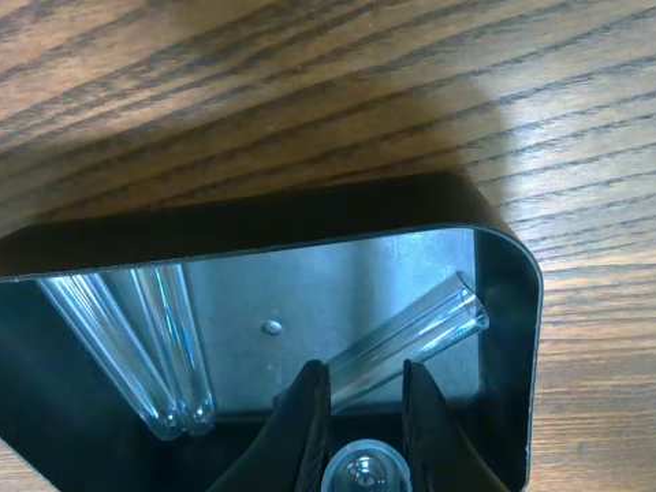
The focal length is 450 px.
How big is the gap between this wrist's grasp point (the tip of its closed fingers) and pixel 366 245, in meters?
0.06

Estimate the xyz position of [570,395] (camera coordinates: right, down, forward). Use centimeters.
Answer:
(10.8, 6.7, 18.9)

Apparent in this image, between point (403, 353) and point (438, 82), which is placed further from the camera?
point (403, 353)

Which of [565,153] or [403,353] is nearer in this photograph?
[565,153]

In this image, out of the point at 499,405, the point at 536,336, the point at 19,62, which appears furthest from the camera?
the point at 499,405

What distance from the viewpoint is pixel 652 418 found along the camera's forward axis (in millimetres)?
192

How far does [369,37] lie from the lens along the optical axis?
118mm

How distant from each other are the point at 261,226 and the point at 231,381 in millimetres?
106

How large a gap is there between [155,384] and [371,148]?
0.474 feet

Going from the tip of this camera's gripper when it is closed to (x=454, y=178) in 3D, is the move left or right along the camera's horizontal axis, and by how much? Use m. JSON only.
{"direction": "right", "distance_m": 0.029}

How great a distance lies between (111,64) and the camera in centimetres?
13.1

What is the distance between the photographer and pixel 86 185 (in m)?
0.15

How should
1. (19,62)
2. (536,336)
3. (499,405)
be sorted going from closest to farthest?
1. (536,336)
2. (19,62)
3. (499,405)

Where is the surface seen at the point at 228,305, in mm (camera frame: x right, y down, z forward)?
(-38, 23, 175)

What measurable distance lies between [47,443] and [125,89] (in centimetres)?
13.7

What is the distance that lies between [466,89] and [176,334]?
0.467 feet

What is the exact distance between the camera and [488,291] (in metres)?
0.15

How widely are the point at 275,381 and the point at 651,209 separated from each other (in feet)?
0.52

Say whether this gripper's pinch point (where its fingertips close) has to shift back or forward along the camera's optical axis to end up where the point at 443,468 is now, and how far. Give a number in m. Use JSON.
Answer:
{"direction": "back", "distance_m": 0.035}

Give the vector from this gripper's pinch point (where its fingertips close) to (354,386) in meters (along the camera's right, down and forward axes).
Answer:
(0.003, 0.029, 0.093)

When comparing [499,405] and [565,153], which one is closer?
[565,153]

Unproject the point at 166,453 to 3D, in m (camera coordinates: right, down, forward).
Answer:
(-0.076, 0.098, 0.217)

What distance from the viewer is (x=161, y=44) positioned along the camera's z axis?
0.414ft

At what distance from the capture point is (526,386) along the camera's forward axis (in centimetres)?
12.6

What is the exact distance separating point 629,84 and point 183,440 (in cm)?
22.8

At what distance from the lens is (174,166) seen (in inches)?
5.73

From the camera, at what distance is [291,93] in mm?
129
